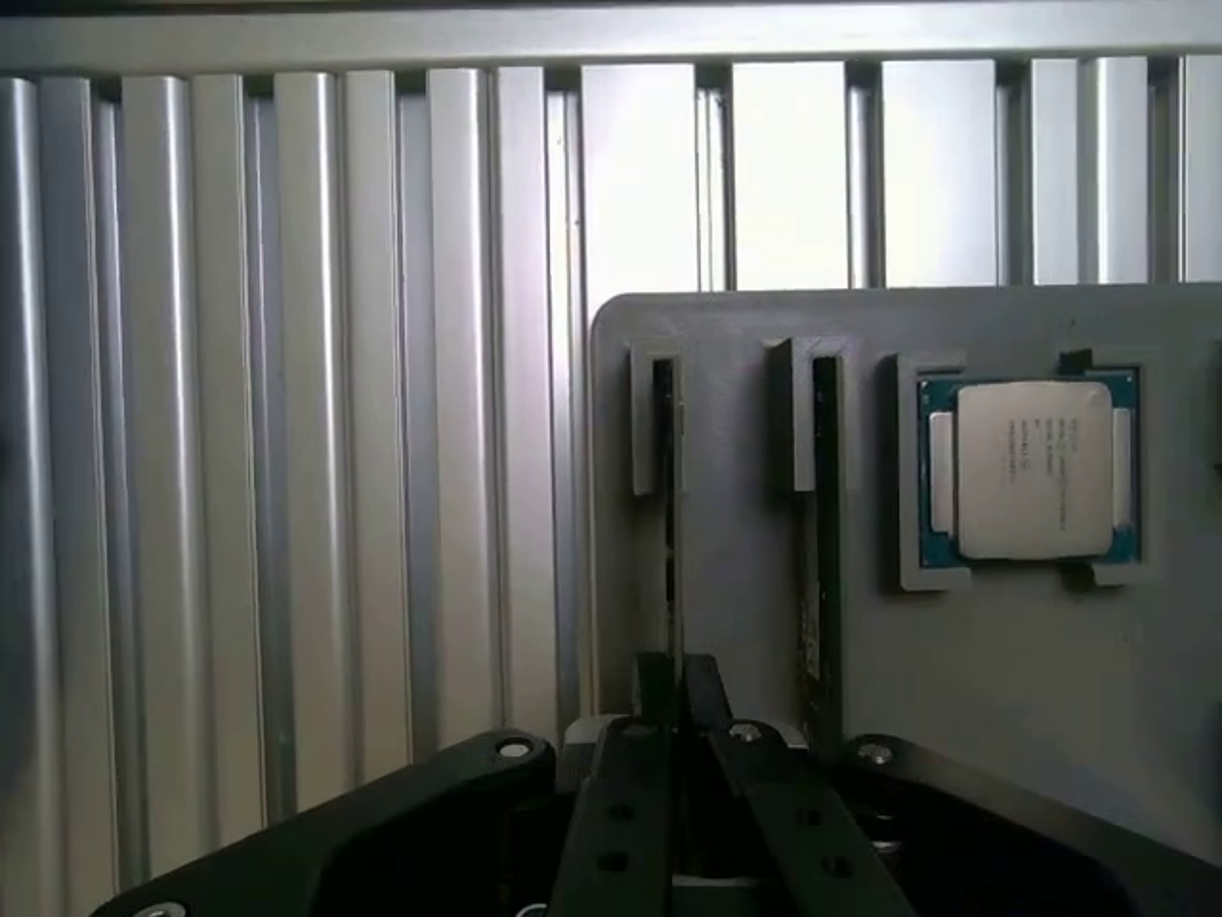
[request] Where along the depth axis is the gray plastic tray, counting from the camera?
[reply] ~191 mm
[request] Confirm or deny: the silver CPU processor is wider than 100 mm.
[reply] no
